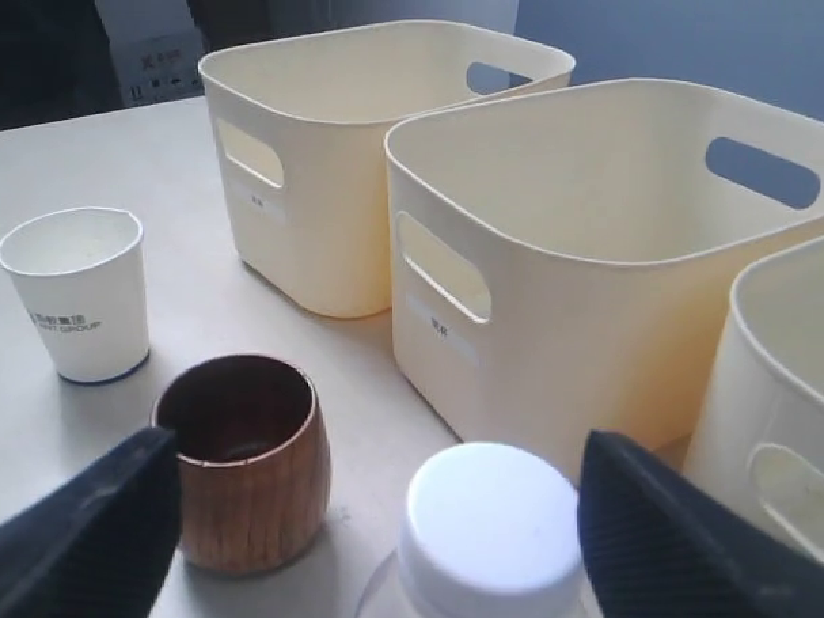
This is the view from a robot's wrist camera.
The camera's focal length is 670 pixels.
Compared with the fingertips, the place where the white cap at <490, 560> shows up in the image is lower.
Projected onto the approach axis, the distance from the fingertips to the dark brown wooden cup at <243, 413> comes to 17.5 centimeters.
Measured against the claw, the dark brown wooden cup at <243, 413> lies left.
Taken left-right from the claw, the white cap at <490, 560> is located 2.0 centimeters to the right.
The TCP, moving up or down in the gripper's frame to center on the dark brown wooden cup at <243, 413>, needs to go 8.9 centimeters down.
